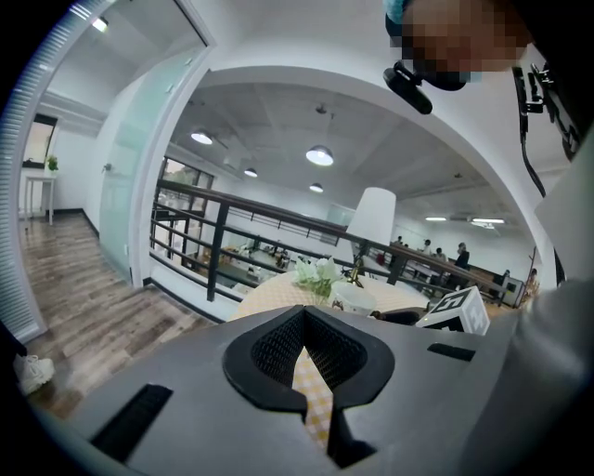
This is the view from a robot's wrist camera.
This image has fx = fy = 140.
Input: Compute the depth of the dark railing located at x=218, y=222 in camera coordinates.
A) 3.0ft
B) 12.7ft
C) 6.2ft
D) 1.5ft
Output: A
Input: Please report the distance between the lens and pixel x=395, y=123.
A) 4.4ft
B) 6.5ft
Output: B
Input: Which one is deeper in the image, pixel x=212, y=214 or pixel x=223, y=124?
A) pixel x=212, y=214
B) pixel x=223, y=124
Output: A
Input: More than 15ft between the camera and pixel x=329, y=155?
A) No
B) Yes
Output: A
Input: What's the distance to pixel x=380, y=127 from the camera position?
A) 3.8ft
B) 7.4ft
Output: B
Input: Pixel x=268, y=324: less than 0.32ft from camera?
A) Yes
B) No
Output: A
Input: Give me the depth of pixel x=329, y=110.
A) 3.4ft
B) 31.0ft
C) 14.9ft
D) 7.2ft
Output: D
